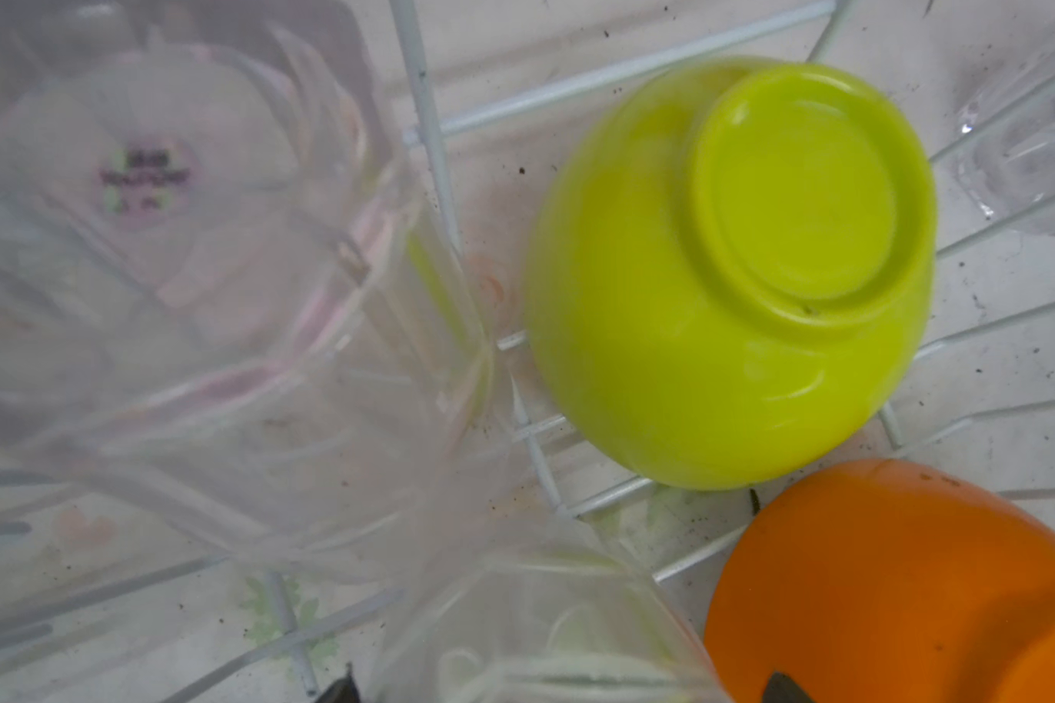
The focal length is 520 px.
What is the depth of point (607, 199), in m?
0.117
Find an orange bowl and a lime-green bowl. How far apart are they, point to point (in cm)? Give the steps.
Orange bowl: pixel (944, 625), depth ≈ 11.0 cm
Lime-green bowl: pixel (729, 260), depth ≈ 10.1 cm
Gap in the image plane ≈ 8.5 cm
Depth gap = 11.0 - 10.1 = 0.9 cm
Total distance = √(gap in the image plane² + depth gap²) = √(8.5² + 0.9²) = 8.5 cm
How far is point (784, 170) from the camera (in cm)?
10.6
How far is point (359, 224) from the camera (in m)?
0.065
